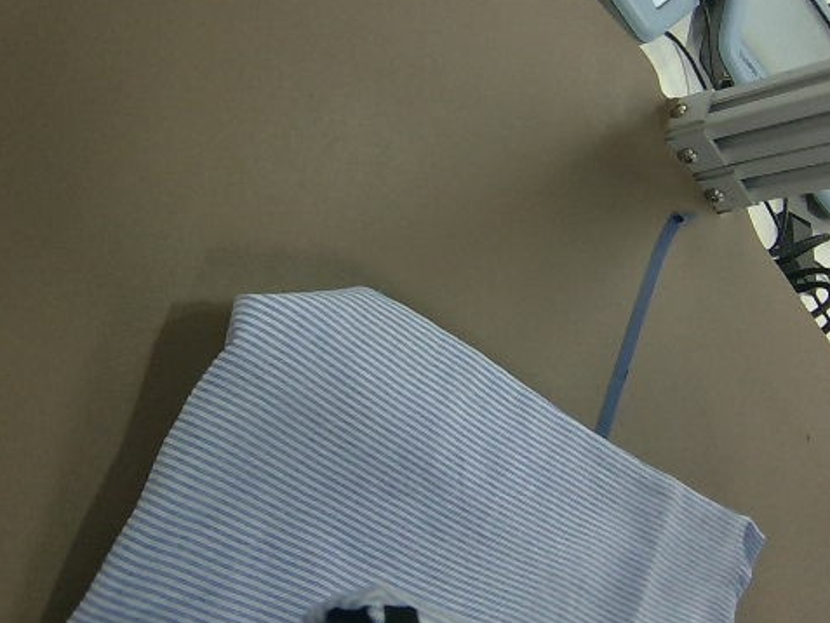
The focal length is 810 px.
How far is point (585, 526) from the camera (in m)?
0.349
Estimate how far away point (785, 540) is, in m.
0.463
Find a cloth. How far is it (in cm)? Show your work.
Position in the image: (348, 448)
Edges: (415, 314), (415, 594)
Size in the image = 594 - 314 = 280 px
Real size: about 9.8 cm
Distance = focal length * real size / size in the image = 810 * 9.8 / 280 = 28.4 cm
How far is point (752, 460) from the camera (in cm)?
45.5
